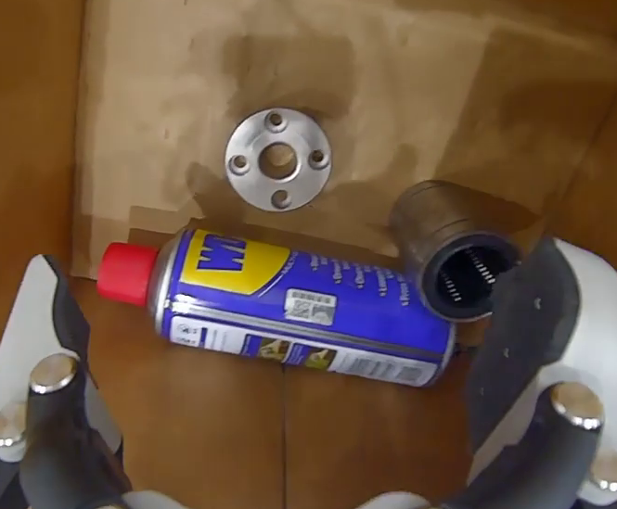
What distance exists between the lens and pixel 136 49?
22.0 cm

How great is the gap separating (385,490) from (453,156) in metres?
0.180

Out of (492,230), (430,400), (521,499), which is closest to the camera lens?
(521,499)

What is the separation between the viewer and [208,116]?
0.783 ft

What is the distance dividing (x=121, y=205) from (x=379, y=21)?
0.587 ft

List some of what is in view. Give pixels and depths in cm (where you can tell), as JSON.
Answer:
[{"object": "blue spray can", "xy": [306, 313], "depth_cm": 23.0}, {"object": "dark cylinder bearing", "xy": [451, 257]}, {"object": "round metal flange", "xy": [272, 160], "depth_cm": 24.0}]

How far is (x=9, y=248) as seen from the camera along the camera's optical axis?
19.5 cm

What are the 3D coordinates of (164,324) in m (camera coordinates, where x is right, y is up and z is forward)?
(-0.076, -0.036, 0.226)

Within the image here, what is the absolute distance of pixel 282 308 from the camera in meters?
0.228

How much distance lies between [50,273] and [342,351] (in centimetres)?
16.1

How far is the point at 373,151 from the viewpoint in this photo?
0.253 m

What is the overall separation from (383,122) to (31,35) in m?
0.173

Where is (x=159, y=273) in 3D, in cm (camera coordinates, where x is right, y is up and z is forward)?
(-7.8, -1.0, 22.3)

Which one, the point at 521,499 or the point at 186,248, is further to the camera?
the point at 186,248

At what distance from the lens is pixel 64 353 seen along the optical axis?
0.089 m

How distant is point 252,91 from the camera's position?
23.4 centimetres

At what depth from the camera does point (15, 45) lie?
6.31 inches
